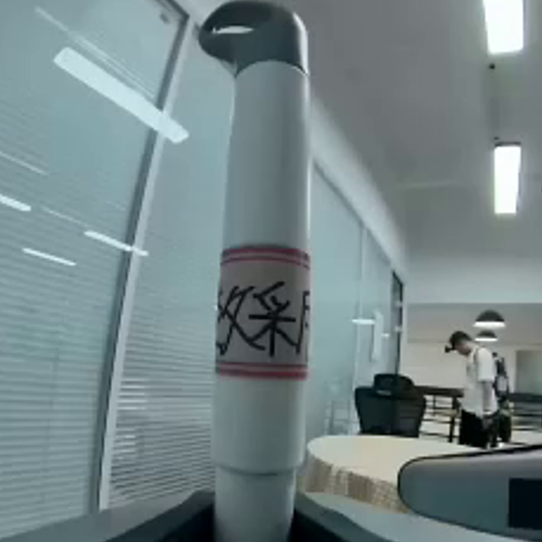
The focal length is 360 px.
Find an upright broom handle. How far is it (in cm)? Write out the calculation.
Pixel: (256, 405)
Endpoints: (214, 412), (304, 410)
Size in the image = sqrt((304 - 214)^2 + (412 - 410)^2) = 90 px
Actual size: about 2.1 cm
Distance = focal length * actual size / size in the image = 360 * 2.1 / 90 = 8.4 cm
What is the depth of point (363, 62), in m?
2.318
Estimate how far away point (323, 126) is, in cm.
211.1
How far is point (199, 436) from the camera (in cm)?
132.7
